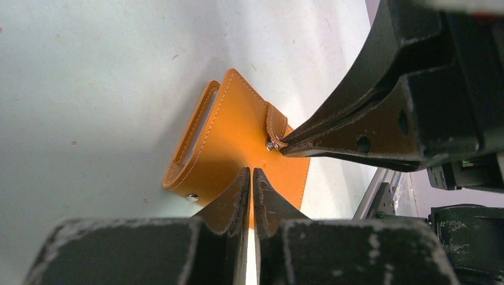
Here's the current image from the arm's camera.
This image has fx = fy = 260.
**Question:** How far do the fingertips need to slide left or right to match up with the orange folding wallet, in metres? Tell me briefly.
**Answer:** 0.008 m to the left, approximately.

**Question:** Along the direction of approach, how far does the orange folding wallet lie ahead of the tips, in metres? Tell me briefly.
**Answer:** Roughly 0.019 m.

